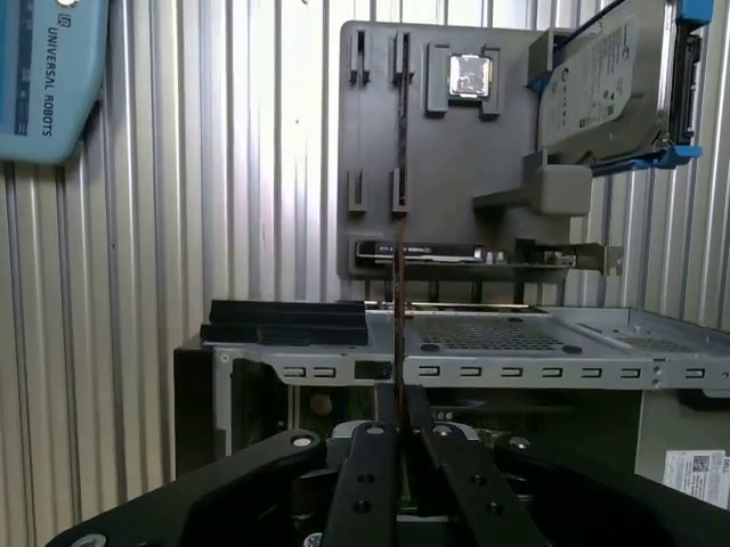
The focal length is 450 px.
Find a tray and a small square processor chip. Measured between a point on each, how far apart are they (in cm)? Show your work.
Tray: at (456, 160), depth ≈ 38.3 cm
Small square processor chip: at (470, 78), depth ≈ 36.7 cm
Offset across the image ≈ 6.4 cm
Depth offset = 38.3 - 36.7 = 1.6 cm
Distance = √(offset across the image² + depth offset²) = √(6.4² + 1.6²) = 6.6 cm
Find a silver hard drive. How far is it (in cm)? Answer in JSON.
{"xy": [605, 87], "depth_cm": 29.2}
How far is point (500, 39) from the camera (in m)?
0.375
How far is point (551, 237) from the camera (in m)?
0.401
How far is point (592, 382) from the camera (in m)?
0.239
